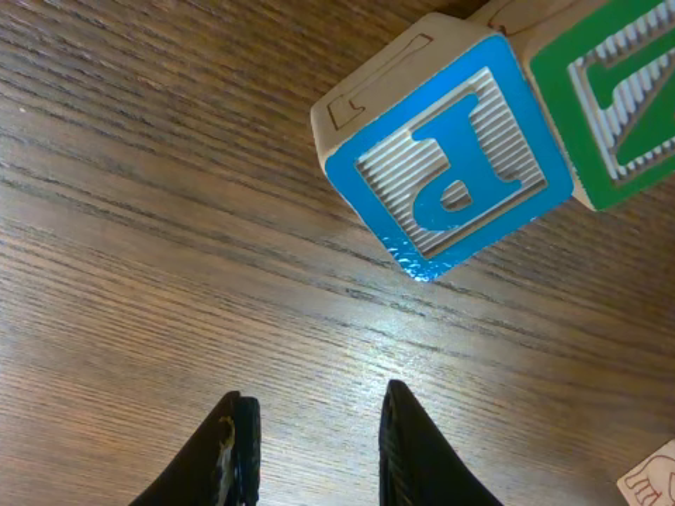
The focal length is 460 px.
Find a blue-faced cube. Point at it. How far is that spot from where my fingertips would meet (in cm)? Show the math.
Where the fingertips would meet: at (297, 415), depth ≈ 9.5 cm
Blue-faced cube: at (440, 159), depth ≈ 6.8 cm
Ahead = object depth − fingertip depth = 6.8 − 9.5 = -2.7 cm
Right of the fingertips ≈ 2.2 cm
Down from the fingertips ≈ -4.8 cm
Total distance = √(ahead² + right² + down²) = √((-2.7)² + 2.2² + (-4.8)²) = 5.9 cm
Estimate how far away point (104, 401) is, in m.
0.14
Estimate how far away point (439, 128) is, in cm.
6.5
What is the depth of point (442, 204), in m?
0.07
